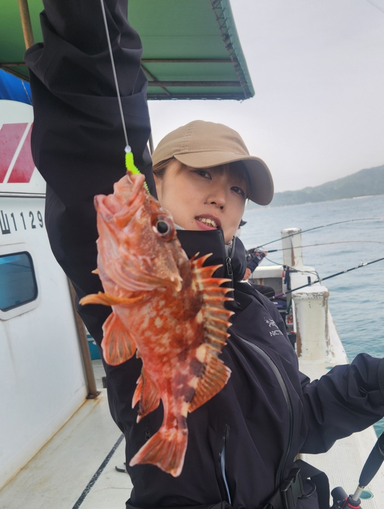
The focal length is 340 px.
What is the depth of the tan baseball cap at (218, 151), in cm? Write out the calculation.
Endpoints: (154, 150), (274, 189)
Actual size ≈ 21.9 cm
Apparent size = sqrt((274 - 154)^2 + (189 - 150)^2) = 126 px
Distance from the camera = focal length * actual size / apparent size = 340 * 21.9 / 126 = 59.1 cm
